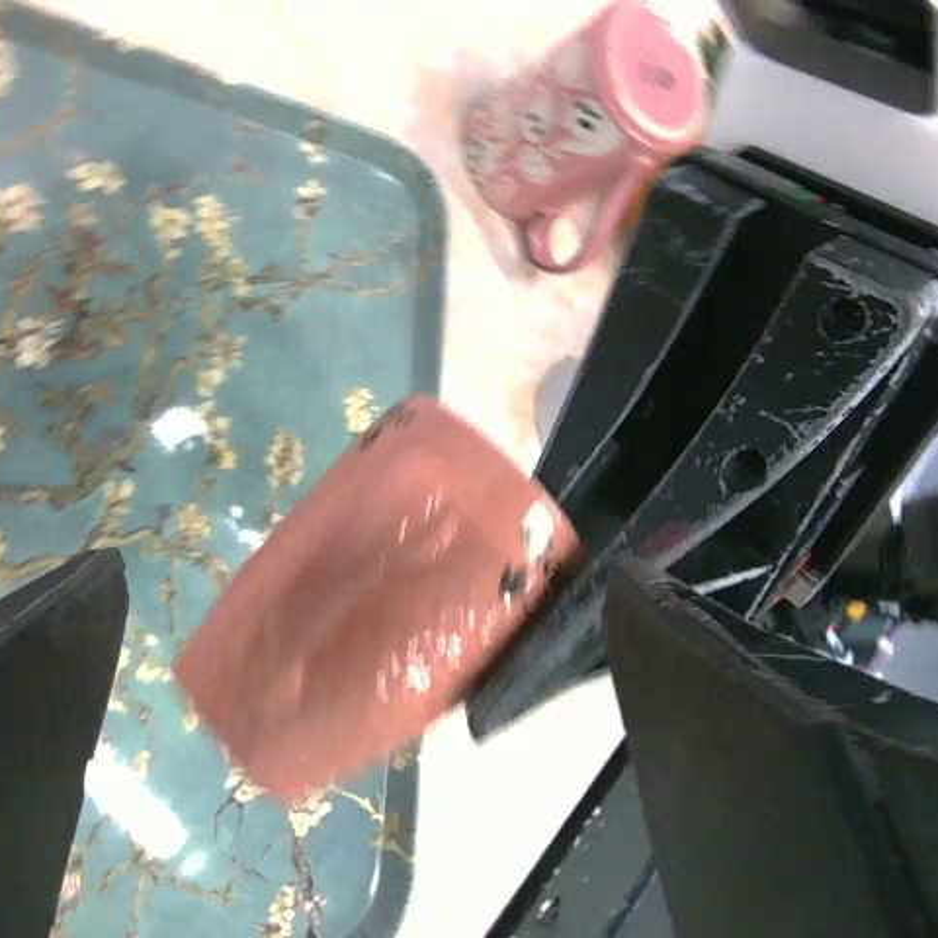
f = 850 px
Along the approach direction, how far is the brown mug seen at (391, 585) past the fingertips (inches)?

approx. 0.6 inches

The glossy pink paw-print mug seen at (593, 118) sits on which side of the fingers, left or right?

right

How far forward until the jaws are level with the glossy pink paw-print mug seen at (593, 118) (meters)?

approx. 0.352 meters

